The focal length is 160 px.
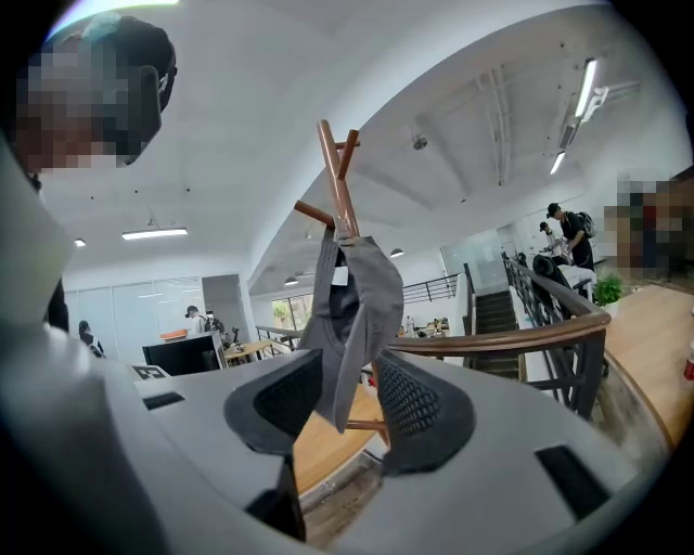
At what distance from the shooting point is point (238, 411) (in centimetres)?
4.2
